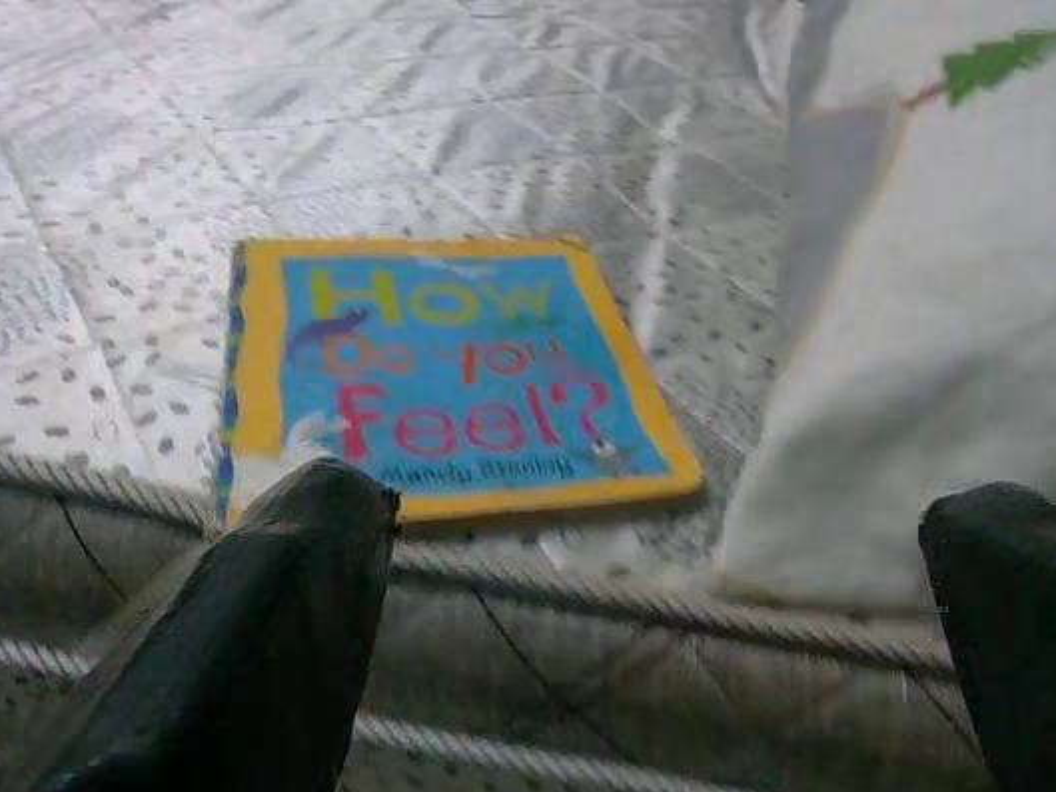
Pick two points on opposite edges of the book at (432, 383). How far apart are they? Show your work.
Physical size ≈ 17.5 cm
Edge pixels: (226, 383), (655, 383)
Apparent size = 655 − 226 = 429 px
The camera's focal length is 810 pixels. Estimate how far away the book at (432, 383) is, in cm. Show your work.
Depth = focal length × physical size ÷ apparent size = 810 × 17.5 ÷ 429 = 33.0 cm
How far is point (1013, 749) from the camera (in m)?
0.08
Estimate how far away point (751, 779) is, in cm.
28.1
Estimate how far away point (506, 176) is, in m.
0.50
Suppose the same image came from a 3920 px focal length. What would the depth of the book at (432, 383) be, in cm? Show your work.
Depth = focal length × physical size ÷ apparent size = 3920 × 17.5 ÷ 429 = 159.9 cm
